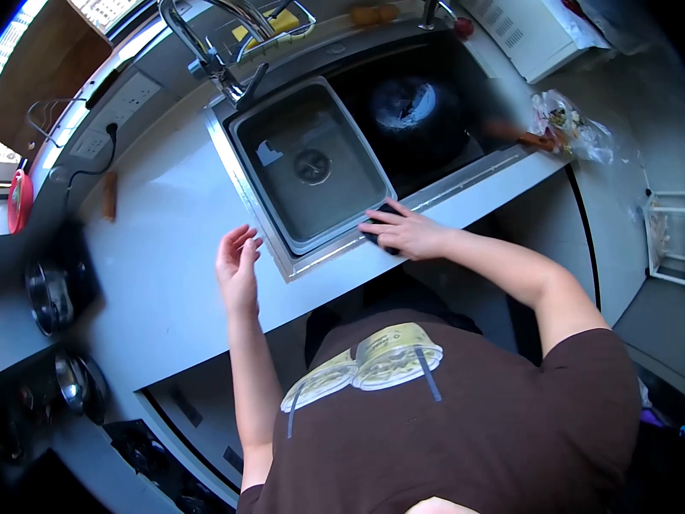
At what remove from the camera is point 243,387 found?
1.049ft

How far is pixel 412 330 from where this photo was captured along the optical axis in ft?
0.789

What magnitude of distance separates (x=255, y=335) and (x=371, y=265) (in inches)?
10.42

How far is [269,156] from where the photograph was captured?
2.517 ft

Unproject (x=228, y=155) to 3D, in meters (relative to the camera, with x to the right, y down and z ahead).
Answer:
(-0.243, -0.219, 0.497)

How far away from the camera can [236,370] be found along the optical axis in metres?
0.327

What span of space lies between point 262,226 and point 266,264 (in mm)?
78

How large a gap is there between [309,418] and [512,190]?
2.051 feet

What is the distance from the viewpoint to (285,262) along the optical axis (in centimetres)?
52.4

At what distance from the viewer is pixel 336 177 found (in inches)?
24.31

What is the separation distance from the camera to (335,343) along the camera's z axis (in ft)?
1.310

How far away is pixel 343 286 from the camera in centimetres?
52.3

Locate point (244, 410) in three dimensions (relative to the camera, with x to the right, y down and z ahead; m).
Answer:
(-0.139, 0.221, 0.314)

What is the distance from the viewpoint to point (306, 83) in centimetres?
48.7

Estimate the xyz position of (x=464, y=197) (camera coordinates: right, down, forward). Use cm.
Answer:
(26.6, -12.9, 51.9)

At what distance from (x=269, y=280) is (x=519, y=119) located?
2.392 feet

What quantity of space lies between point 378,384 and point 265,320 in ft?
1.270
